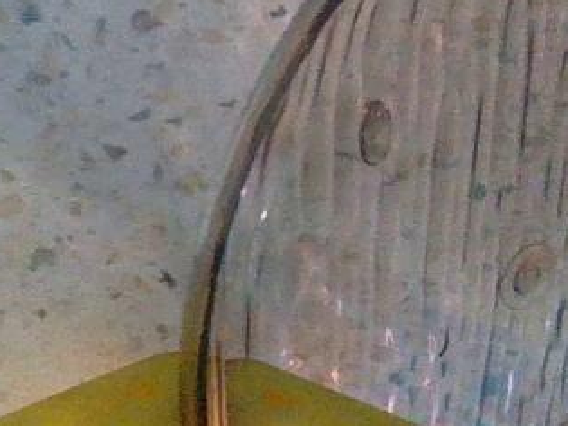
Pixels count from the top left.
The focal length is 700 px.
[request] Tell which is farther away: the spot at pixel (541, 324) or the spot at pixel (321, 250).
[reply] The spot at pixel (541, 324)
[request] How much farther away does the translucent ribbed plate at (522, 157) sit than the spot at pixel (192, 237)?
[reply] Around 1.0 inches
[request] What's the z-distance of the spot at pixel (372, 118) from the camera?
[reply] Around 3.9 inches
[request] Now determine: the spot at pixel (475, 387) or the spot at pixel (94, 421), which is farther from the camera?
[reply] The spot at pixel (475, 387)
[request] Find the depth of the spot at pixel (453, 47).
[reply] Around 4.0 inches
